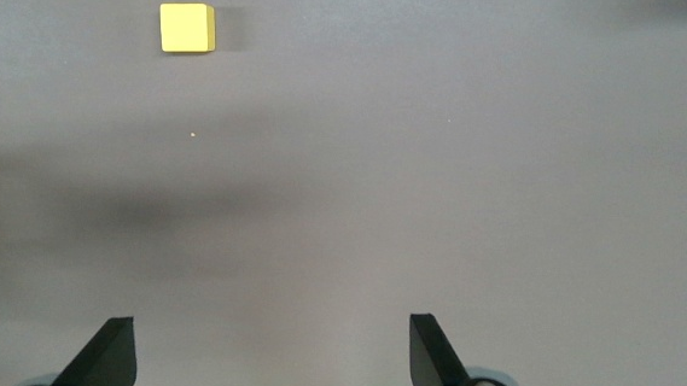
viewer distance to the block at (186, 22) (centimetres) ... 48.4
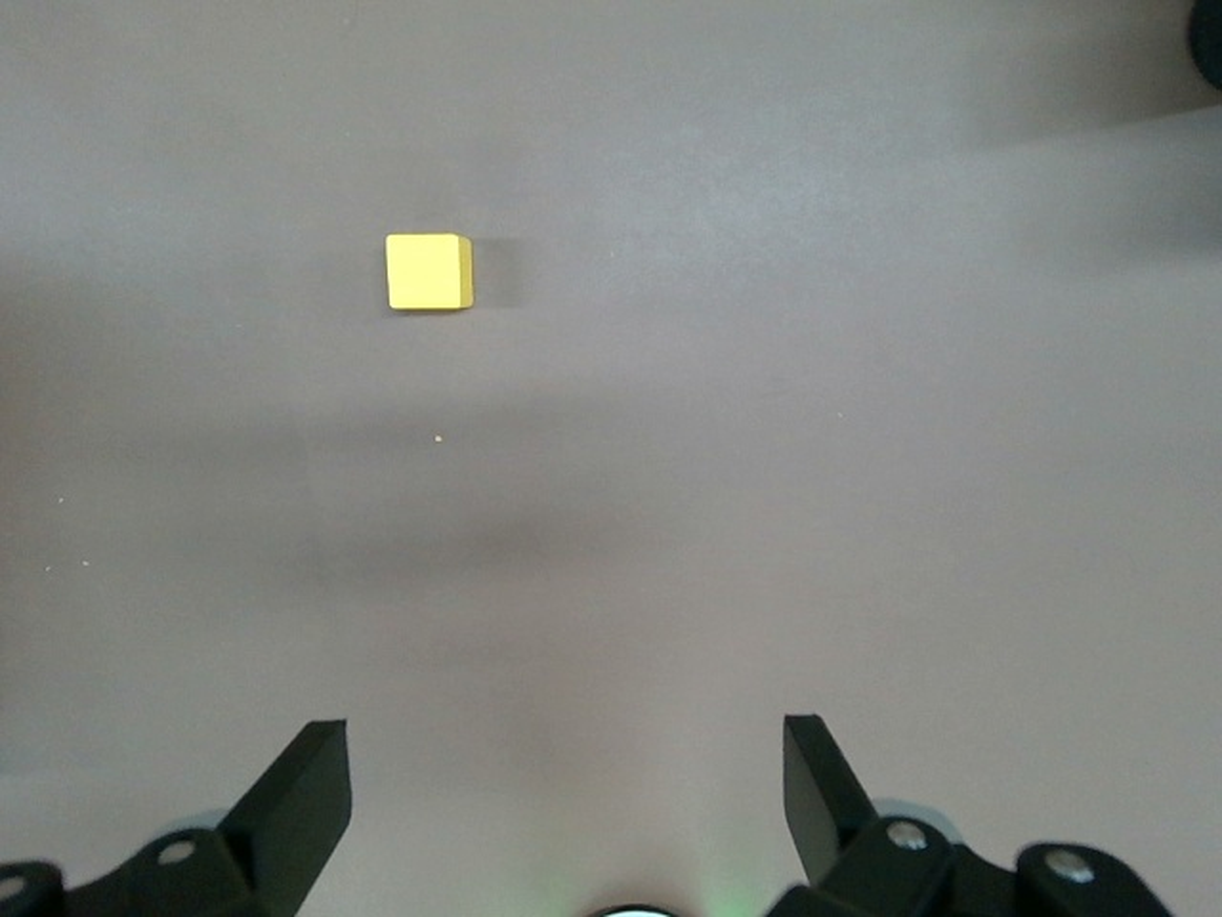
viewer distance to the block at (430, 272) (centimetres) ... 49.0
